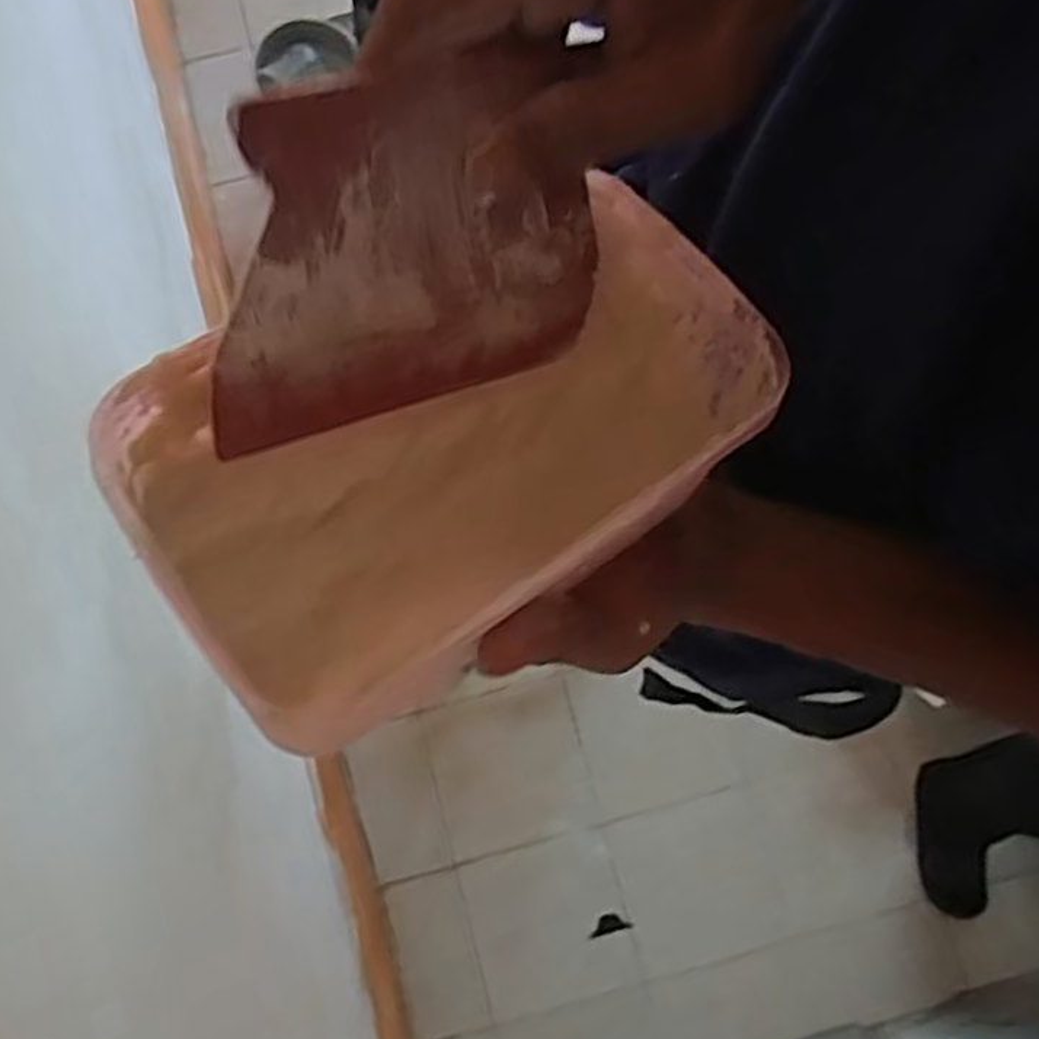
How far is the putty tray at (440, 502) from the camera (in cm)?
30.0
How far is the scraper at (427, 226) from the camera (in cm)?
26.6
